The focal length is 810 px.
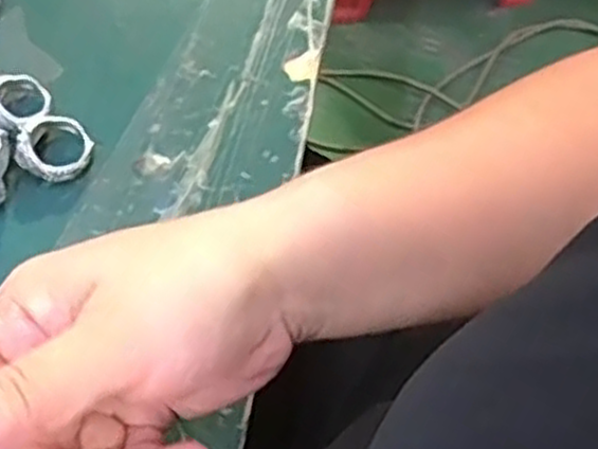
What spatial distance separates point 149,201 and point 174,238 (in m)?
0.104

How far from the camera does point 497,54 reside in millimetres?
1304

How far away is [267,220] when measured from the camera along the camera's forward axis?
245mm

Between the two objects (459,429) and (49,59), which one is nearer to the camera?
(459,429)

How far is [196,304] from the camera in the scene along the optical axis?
0.731 feet

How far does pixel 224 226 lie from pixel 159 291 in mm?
33

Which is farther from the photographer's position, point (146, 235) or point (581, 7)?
point (581, 7)

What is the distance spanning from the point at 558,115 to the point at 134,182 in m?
0.171

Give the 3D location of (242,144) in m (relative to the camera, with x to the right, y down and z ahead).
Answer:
(-0.025, -0.035, 0.353)

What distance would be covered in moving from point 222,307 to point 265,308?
0.057 feet

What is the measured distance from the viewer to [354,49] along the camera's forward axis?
4.156 feet

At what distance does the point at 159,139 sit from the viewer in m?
0.350

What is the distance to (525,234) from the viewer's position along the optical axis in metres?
0.288

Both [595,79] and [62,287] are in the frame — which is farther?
[595,79]

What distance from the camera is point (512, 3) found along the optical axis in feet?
4.536

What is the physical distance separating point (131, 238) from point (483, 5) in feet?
4.125

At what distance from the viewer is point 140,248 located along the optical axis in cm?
23.2

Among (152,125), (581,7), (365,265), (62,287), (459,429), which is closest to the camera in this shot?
(459,429)

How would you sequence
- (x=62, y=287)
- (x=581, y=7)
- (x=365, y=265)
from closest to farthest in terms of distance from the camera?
(x=62, y=287)
(x=365, y=265)
(x=581, y=7)

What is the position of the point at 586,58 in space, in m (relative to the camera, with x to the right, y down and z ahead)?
(0.115, -0.067, 0.329)

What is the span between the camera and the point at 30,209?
32.9 cm

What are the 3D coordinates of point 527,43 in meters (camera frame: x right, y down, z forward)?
(0.370, -0.293, 1.324)

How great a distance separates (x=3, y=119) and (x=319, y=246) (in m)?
0.164
